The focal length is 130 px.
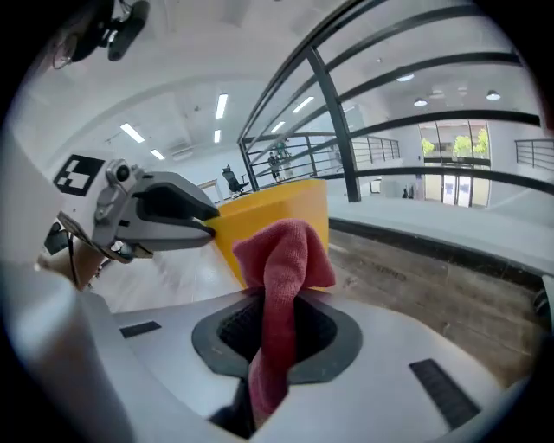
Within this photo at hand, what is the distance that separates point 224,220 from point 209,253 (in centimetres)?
80.6

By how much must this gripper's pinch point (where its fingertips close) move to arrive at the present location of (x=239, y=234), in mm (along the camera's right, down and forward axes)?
(-35, -40, 28)

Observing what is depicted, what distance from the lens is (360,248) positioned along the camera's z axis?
0.433m

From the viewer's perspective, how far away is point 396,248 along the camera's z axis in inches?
14.13

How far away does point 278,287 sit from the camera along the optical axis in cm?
8.2

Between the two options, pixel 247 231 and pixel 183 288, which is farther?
pixel 183 288

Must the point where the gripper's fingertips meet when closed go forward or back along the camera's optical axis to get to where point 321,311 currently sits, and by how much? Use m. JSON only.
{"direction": "back", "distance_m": 0.044}

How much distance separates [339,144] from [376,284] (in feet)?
1.921

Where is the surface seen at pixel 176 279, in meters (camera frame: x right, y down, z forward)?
(-0.573, 0.315, 0.583)

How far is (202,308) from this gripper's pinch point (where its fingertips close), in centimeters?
6.0

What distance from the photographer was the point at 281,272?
8.8cm

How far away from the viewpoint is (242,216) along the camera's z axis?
12.8 cm

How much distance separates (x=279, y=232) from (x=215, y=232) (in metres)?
0.079

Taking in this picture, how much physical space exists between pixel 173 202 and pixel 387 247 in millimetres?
580

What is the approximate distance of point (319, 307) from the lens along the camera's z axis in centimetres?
6.7

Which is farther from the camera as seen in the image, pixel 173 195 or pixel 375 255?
pixel 375 255

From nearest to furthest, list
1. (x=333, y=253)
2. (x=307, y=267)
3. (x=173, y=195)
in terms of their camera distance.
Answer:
(x=307, y=267), (x=173, y=195), (x=333, y=253)

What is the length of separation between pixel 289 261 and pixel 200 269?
0.721 meters

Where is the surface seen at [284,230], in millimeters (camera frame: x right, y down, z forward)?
(4, 6, 97)

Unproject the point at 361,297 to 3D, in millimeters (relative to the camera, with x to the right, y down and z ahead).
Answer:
(203, 185, 267)

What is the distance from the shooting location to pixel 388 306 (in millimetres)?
215

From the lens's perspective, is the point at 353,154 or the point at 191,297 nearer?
the point at 191,297

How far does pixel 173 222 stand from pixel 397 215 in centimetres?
59.8

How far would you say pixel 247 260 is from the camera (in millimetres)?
102

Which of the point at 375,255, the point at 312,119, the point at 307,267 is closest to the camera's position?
the point at 307,267

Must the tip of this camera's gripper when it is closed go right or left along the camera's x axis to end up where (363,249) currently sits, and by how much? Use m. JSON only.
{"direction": "right", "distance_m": 0.315}

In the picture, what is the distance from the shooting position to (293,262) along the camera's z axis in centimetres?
9.1
